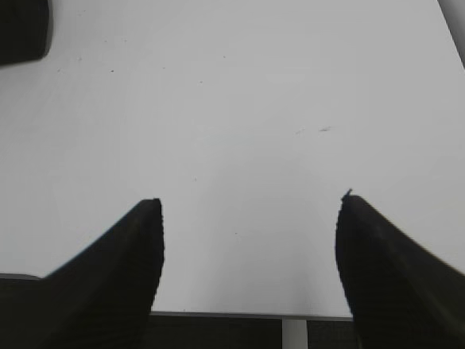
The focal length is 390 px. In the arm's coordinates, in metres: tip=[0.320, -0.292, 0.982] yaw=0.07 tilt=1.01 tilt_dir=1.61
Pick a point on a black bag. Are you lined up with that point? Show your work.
Black bag: at (22, 16)
Spot straight below the gripper: (234, 331)
Error right in the image ≈ -0.210 m
Error up in the image ≈ 0.274 m
Image right, in the arm's axes = (cos(yaw), sin(yaw)) = (cos(0.07), sin(0.07)) = (0.998, 0.070)
Image up, in the arm's axes = (-sin(yaw), cos(yaw)) = (-0.070, 0.998)
Move = error right × image right + error up × image up = -0.210 × (0.998, 0.070) + 0.274 × (-0.070, 0.998) = (-0.229, 0.259) m
Goal = tip + move = (0.320, -0.292) + (-0.229, 0.259) = (0.091, -0.033) m
Length of the move = √((-0.229)² + 0.259²) = 0.346 m
Lined up (within 0.02 m)? 0.346 ≥ 0.02, so no
